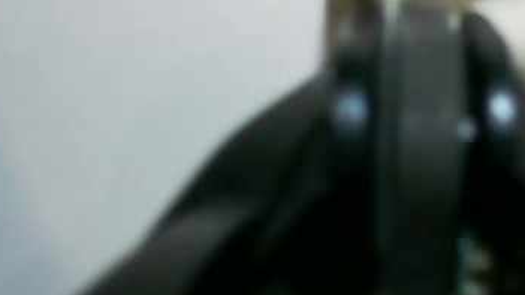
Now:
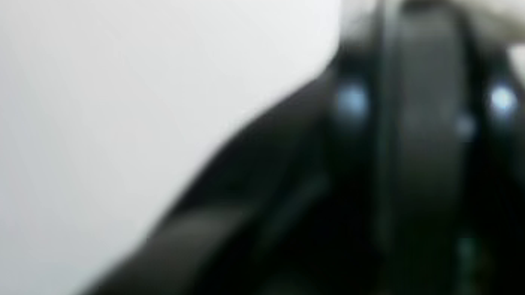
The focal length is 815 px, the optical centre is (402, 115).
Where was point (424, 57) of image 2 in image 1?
on the gripper
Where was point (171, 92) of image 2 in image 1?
out of view
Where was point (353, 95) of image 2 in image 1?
on the gripper
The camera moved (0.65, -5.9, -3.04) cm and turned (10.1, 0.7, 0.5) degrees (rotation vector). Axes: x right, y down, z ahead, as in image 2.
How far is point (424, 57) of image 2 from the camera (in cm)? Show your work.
Match in image 1: it moves with the camera, so can't triangulate
Depth by eye ≈ 10.4 cm
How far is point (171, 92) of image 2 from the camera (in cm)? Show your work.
Match in image 1: out of view, so can't triangulate
Depth by eye ≈ 21.4 cm
